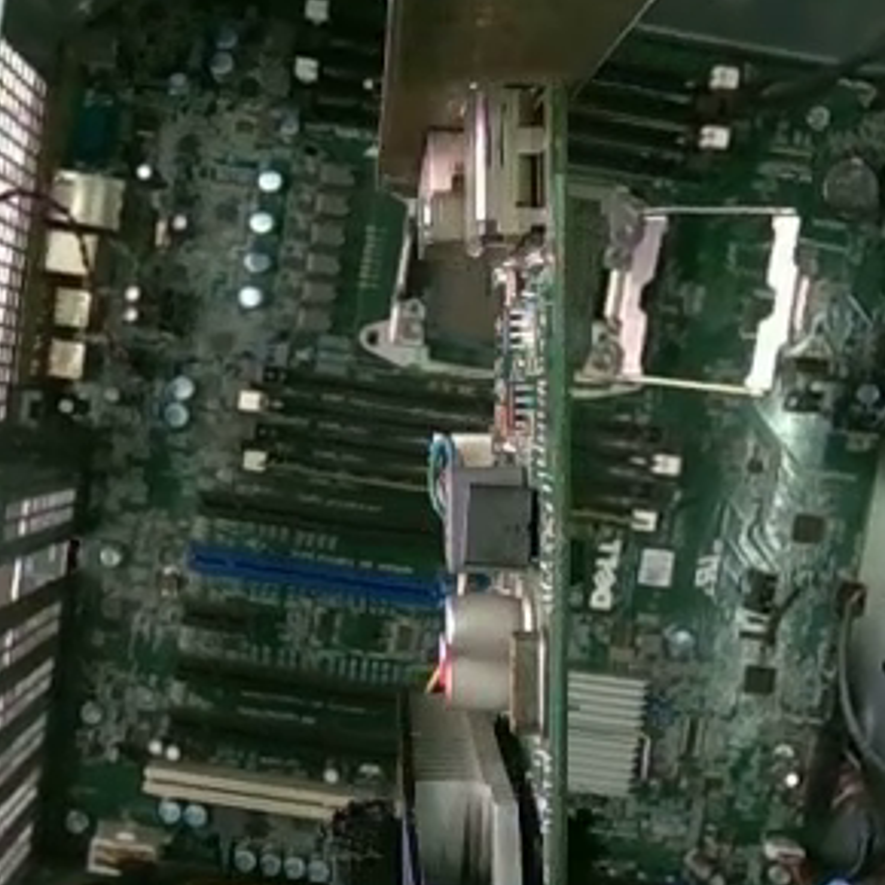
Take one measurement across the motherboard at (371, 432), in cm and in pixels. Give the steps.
Physical size ≈ 29.2 cm
Opposite edges: (75, 411), (870, 468)
Size in pixels = √((870 - 75)² + (468 - 411)²) = 797 px
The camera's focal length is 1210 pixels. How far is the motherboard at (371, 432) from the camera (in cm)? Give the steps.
Depth = focal length × physical size / size in pixels = 1210 × 29.2 / 797 = 44.3 cm
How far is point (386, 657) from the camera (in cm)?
44.5
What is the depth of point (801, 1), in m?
0.38
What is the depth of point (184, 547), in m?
0.44
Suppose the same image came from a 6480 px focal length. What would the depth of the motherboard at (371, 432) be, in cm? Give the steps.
Depth = focal length × physical size / size in pixels = 6480 × 29.2 / 797 = 237.4 cm
